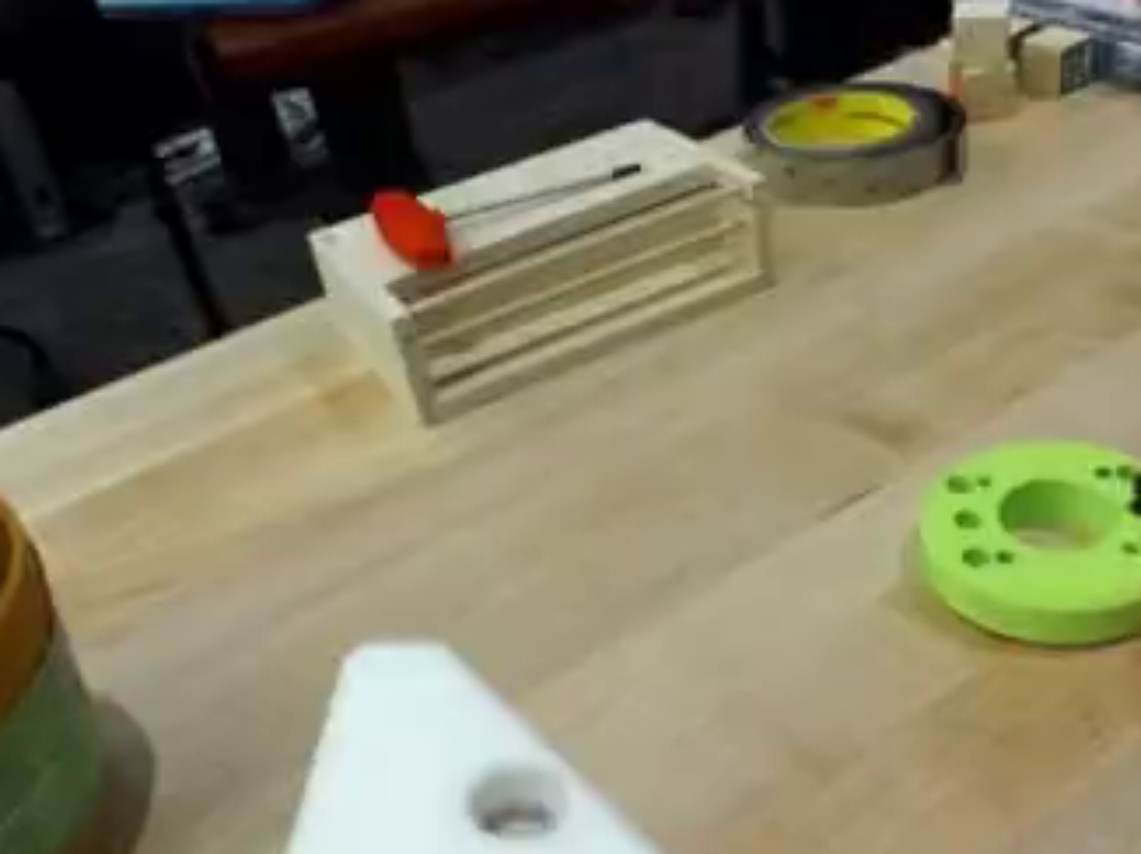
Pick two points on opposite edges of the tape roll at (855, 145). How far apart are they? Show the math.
True size ≈ 11.0 cm
Edges: (753, 155), (965, 132)
Size in the image = √((965 − 753)² + (155 − 132)²) = 213 px
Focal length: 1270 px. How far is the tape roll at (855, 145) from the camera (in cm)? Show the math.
Depth = focal length × true size / size in the image = 1270 × 11.0 / 213 = 65.6 cm
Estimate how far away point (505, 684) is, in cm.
41.5
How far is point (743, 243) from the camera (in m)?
0.596
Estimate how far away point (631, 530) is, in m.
0.471
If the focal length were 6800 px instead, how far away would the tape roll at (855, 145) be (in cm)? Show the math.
Depth = focal length × true size / size in the image = 6800 × 11.0 / 213 = 351.2 cm
